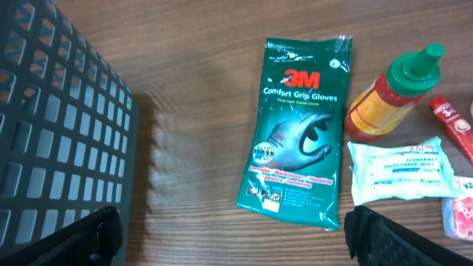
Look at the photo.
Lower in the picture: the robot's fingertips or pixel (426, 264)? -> In the picture, pixel (426, 264) appears lower than the robot's fingertips.
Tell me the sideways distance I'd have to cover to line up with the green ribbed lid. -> 157 millimeters right or so.
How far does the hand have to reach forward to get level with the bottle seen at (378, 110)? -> Looks like 177 millimeters.
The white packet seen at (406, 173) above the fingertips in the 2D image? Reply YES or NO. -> YES.
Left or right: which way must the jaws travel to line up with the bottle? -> Right, as far as I can tell.
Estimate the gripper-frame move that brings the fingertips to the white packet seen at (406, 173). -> Go 212 millimeters right, 103 millimeters down and 175 millimeters forward.
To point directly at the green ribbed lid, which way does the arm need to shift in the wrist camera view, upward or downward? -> Up, in the image.
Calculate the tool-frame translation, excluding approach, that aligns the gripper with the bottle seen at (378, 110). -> Aligning the claw with the bottle seen at (378, 110) in the tool frame takes 156 millimeters right and 21 millimeters down.
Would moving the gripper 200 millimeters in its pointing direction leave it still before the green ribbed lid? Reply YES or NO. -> NO
